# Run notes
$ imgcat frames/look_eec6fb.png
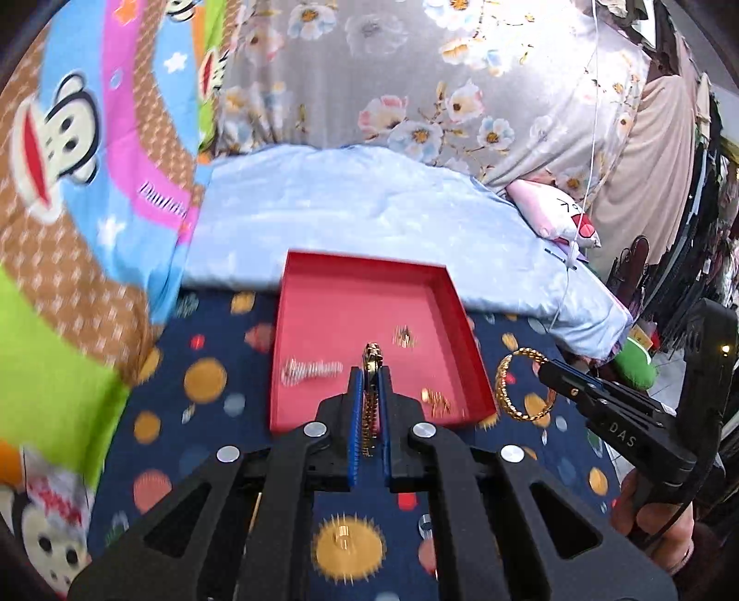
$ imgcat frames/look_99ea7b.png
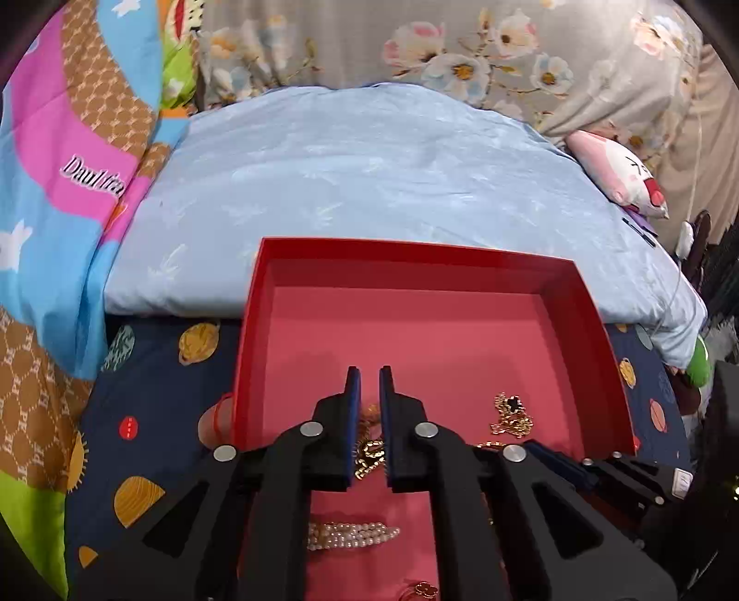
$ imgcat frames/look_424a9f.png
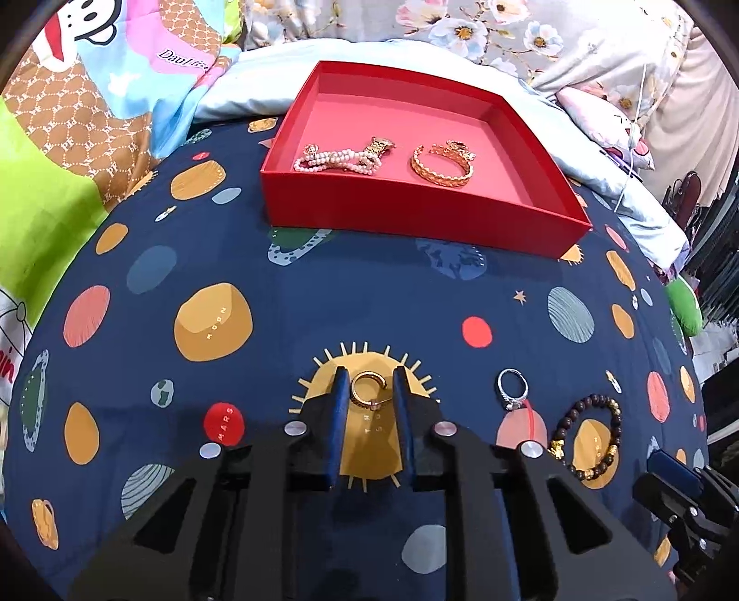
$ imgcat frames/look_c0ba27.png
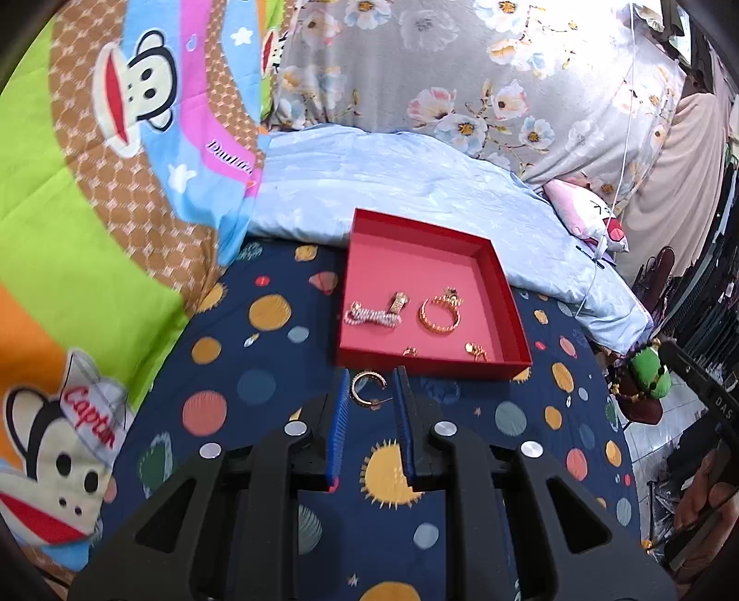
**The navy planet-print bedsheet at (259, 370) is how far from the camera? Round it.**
28 cm

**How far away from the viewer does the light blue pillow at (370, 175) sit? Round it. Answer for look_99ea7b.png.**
33 cm

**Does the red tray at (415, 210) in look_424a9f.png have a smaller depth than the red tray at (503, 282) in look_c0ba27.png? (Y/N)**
Y

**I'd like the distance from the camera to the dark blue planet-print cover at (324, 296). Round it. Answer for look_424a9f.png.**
15 cm

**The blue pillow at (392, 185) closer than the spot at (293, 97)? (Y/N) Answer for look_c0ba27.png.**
Y

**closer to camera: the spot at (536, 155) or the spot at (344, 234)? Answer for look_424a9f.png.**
the spot at (344, 234)

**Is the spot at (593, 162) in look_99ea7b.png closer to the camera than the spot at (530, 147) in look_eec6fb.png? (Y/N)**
Y

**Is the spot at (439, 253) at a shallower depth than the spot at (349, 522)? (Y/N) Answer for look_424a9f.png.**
N

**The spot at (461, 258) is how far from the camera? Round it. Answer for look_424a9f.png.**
18 cm

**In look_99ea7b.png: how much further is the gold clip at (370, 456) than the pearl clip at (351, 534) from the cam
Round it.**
3 cm

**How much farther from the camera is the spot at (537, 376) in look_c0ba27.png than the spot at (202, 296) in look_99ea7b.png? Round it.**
17 cm

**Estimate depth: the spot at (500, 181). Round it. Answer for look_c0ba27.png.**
102 cm

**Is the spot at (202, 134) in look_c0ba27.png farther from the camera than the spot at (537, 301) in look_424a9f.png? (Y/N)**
Y

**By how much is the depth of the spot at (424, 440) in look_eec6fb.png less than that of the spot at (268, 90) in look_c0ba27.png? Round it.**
63 cm

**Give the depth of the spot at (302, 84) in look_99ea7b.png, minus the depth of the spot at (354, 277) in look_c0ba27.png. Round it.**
28 cm

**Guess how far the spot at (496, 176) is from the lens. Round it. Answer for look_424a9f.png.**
25 cm

